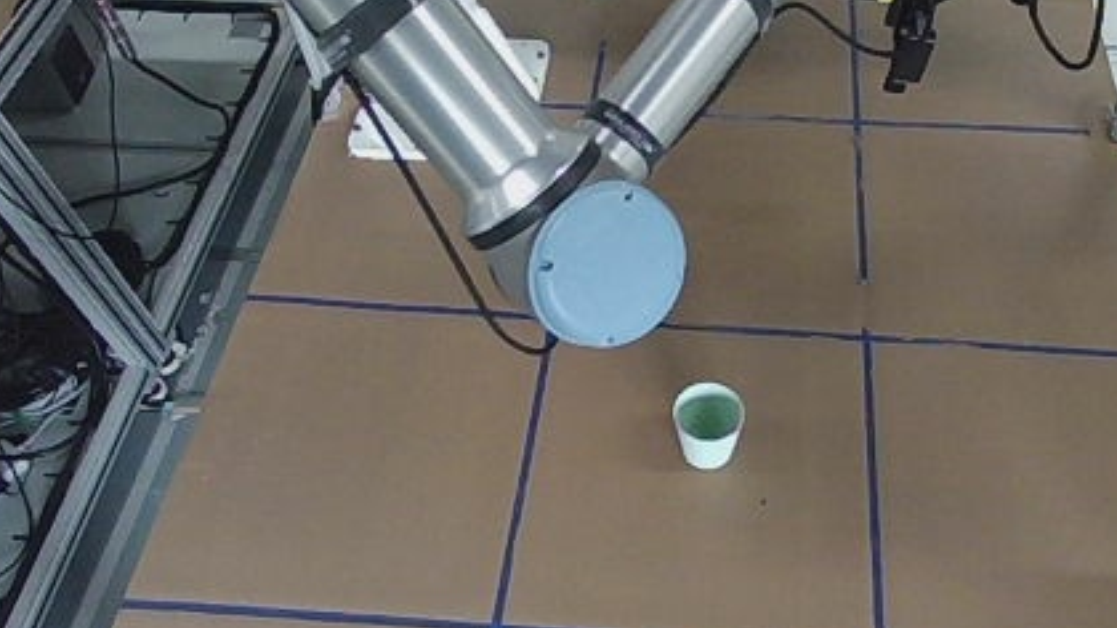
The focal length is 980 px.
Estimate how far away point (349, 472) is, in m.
1.131
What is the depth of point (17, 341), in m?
2.066
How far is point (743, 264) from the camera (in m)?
1.310
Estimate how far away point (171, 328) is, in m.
2.193
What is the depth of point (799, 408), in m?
1.181
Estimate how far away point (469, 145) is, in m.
0.650
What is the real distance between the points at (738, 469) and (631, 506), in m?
0.130
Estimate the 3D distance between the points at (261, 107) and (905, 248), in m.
1.923
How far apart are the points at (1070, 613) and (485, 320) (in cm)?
76.3
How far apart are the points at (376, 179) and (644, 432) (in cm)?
56.8
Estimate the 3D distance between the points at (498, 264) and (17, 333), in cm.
189.1
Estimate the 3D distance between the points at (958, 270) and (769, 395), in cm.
33.0
